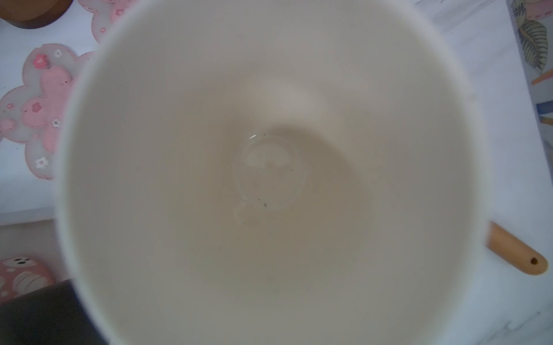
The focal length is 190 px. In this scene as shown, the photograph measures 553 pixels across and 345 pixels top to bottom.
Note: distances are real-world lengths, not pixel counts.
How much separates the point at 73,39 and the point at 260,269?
34.1cm

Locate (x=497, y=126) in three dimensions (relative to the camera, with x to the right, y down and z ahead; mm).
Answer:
(256, -37, 216)

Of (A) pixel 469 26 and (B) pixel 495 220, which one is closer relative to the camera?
(B) pixel 495 220

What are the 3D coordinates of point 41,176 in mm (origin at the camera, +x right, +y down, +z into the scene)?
(-262, 15, 222)

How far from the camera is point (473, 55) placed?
0.226 meters

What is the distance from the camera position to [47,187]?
0.727 feet

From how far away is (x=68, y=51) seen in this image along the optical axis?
0.782 feet

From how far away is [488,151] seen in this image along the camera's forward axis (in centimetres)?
21.3

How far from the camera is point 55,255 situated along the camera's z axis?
210 mm

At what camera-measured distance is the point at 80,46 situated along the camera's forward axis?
23.9 centimetres

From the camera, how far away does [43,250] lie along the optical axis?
0.693ft

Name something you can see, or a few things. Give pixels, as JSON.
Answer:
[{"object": "wooden handle", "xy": [515, 254]}, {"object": "cream cup", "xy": [269, 167]}]

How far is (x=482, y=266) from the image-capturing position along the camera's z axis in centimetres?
20.0

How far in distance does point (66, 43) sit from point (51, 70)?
3.7cm

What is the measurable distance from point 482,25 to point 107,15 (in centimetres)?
45.7

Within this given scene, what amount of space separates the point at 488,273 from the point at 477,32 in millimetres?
254

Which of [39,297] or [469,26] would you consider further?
[469,26]
